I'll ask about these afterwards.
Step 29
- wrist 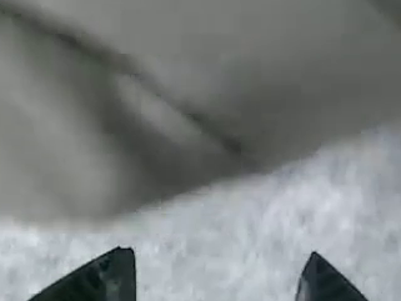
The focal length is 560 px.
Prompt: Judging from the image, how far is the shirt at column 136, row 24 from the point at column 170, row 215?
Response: 0.055 m

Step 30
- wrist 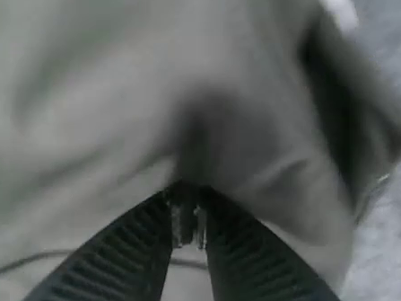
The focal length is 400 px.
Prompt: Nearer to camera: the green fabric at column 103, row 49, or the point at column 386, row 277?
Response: The green fabric at column 103, row 49

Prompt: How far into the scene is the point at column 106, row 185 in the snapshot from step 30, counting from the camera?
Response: 0.131 m

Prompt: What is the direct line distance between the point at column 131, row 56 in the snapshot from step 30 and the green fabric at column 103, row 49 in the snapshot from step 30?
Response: 0.007 m

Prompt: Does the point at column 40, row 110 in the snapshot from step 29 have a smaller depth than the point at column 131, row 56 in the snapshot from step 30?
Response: No

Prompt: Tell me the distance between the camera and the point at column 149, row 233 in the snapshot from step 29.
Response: 0.159 m

